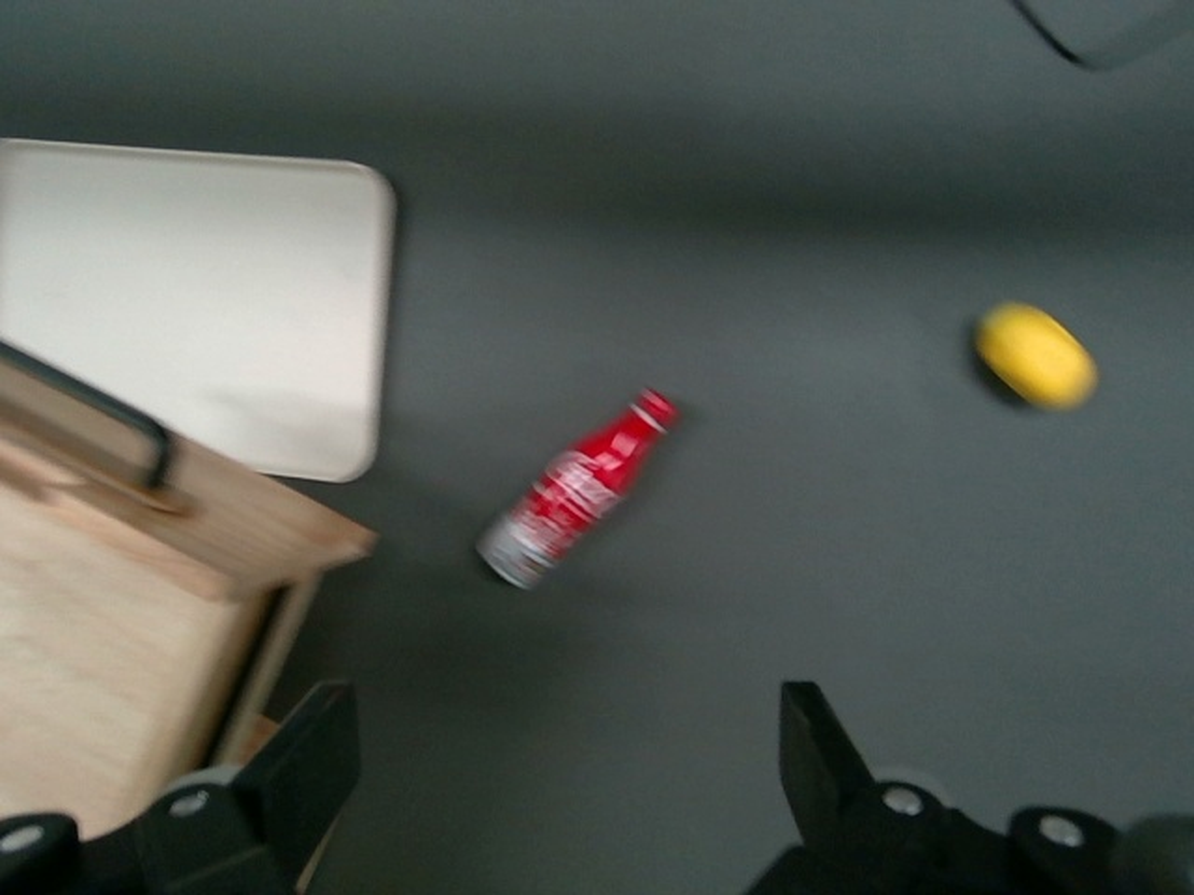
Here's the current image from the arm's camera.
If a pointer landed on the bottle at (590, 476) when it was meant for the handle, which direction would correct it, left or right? left
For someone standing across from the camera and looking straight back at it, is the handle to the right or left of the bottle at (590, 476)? right
